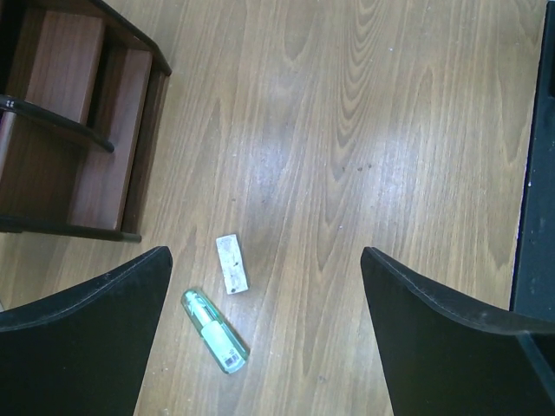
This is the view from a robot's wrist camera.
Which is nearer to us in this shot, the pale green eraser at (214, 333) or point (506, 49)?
the pale green eraser at (214, 333)
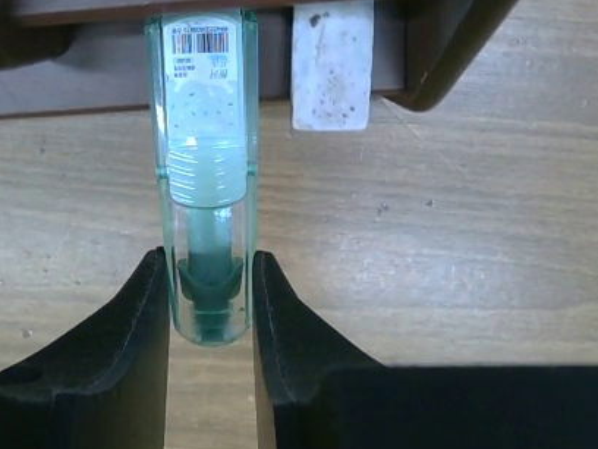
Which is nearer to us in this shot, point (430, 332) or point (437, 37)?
point (437, 37)
